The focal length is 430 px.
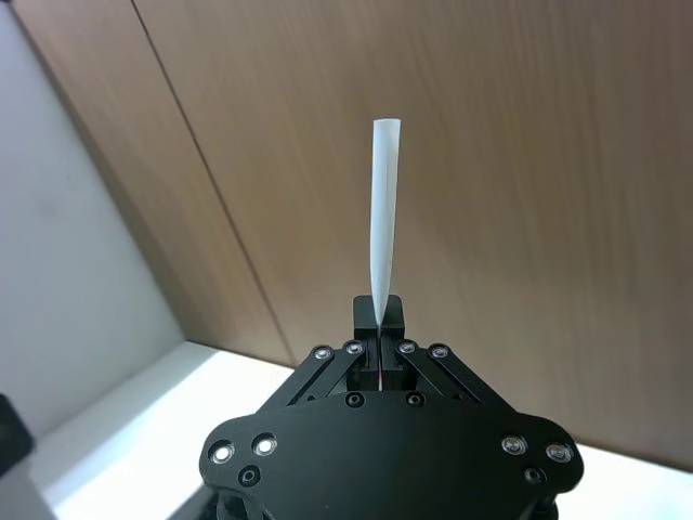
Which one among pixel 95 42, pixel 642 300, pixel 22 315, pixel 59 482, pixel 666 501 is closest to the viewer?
pixel 642 300

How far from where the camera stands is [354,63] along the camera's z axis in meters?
0.334

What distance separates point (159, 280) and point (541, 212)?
0.704m

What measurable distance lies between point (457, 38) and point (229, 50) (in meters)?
0.232

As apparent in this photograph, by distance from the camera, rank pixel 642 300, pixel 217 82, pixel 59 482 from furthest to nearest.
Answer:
1. pixel 59 482
2. pixel 217 82
3. pixel 642 300

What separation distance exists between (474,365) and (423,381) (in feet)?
0.902

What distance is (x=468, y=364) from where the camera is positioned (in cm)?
40.3

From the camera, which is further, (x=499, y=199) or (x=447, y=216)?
(x=447, y=216)

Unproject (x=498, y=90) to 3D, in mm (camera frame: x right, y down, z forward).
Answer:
(99, -112, 280)

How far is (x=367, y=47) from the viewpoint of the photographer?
32.0 cm

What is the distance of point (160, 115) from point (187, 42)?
4.94 inches

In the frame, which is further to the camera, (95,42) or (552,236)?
(95,42)

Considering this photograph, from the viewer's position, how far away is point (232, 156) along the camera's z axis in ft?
1.572

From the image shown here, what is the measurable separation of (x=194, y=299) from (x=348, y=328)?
0.356 m

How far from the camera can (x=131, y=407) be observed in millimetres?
716

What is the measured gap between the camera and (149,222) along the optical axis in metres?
0.704

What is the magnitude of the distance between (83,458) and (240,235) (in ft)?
1.390

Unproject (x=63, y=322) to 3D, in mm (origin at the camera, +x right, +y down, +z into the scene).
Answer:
(-494, 108, 730)

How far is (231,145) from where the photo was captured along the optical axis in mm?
471

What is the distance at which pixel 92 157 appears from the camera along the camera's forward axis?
0.730 m

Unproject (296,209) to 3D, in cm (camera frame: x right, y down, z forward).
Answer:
(-5.6, -5.4, 45.5)

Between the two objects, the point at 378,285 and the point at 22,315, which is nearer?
the point at 378,285

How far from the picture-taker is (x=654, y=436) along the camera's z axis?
1.038 feet
